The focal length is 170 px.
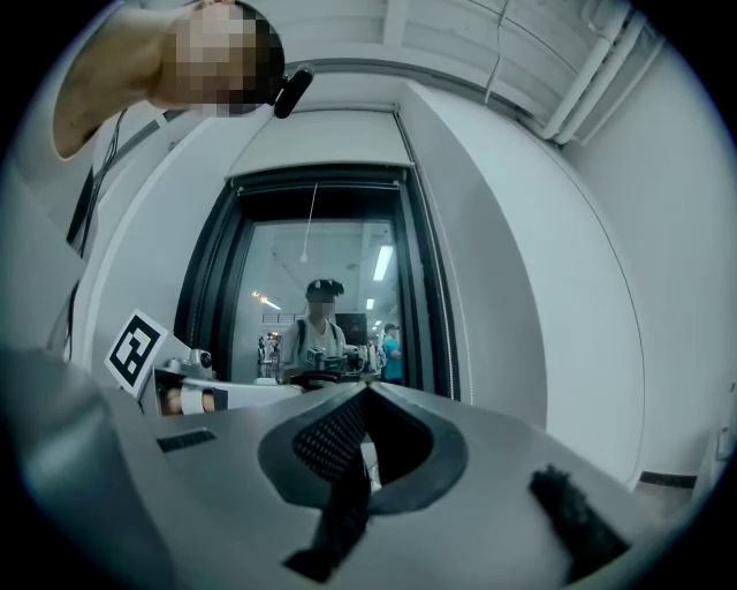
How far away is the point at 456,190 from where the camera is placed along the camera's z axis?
363 millimetres

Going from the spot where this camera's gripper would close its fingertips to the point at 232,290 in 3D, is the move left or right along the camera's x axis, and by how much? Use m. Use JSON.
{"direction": "left", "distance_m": 0.508}

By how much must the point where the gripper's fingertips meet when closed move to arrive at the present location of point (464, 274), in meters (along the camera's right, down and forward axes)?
(0.224, -0.101, 0.257)

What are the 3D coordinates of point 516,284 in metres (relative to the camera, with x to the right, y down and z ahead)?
(0.226, -0.018, 0.219)

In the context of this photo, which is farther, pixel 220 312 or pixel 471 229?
pixel 220 312

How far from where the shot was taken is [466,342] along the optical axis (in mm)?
350

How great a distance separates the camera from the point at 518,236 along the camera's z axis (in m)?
0.216

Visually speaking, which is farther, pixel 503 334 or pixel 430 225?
pixel 430 225

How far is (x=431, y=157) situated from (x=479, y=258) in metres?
0.411

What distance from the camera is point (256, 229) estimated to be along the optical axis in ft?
2.210

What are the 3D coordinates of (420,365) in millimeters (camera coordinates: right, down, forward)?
(132, 178, 415)

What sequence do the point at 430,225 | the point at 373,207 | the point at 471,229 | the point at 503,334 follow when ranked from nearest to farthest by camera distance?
the point at 503,334, the point at 471,229, the point at 430,225, the point at 373,207

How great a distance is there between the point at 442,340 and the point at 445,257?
0.217m

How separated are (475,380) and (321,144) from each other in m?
0.911

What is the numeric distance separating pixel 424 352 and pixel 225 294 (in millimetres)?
683

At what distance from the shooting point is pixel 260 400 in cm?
11.2

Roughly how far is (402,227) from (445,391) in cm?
49.7

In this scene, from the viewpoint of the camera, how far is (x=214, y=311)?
477 millimetres

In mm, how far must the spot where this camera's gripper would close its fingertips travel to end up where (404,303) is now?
441

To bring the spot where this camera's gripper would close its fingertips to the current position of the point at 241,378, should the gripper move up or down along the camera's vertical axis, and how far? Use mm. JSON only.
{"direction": "down", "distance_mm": 281}

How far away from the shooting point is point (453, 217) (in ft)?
1.292

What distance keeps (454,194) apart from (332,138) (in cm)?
57.6

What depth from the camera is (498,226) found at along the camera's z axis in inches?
9.85

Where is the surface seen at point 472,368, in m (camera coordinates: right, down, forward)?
(0.221, 0.154, 0.323)

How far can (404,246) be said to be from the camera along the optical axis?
534 mm

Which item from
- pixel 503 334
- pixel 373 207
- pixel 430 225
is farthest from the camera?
pixel 373 207

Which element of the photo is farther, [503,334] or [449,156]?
[449,156]
